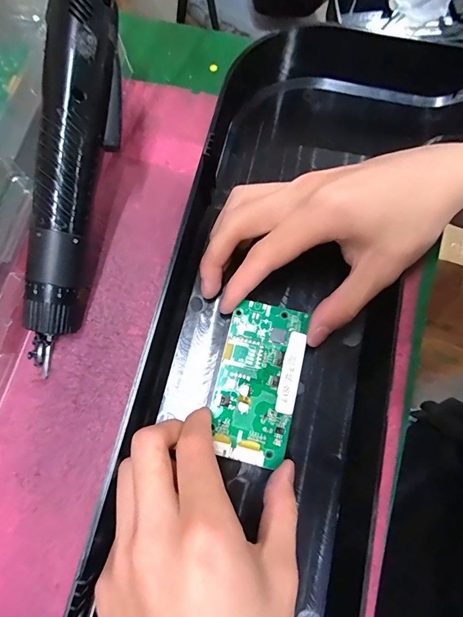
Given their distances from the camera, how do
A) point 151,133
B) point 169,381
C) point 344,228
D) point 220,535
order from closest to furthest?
point 220,535
point 344,228
point 169,381
point 151,133

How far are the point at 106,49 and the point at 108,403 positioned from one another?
0.208 meters

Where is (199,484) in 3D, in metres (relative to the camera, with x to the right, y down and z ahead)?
(-0.014, 0.075, 0.151)

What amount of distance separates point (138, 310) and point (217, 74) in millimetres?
220

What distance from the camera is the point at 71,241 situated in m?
0.220

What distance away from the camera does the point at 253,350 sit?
22.6 centimetres

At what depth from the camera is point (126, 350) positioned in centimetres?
24.1

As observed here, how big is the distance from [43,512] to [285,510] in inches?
5.49

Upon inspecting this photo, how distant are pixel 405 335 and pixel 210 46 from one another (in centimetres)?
29.3

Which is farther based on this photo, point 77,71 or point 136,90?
point 136,90

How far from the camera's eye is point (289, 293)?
0.249m

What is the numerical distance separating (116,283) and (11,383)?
0.311 feet

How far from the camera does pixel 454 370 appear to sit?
2.759ft

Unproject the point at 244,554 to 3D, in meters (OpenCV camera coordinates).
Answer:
(0.005, 0.098, 0.140)

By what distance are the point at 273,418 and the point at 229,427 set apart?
1.02 inches

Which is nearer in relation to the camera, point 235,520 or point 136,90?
point 235,520

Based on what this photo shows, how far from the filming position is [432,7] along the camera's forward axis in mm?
593

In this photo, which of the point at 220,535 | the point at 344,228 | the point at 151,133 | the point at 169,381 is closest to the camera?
the point at 220,535

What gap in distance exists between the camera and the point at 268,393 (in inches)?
8.58

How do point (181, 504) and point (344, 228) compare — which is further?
point (344, 228)

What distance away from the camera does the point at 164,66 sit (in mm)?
325

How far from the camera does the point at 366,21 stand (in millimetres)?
600

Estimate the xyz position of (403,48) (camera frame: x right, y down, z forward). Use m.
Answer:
(0.264, -0.398, 0.617)
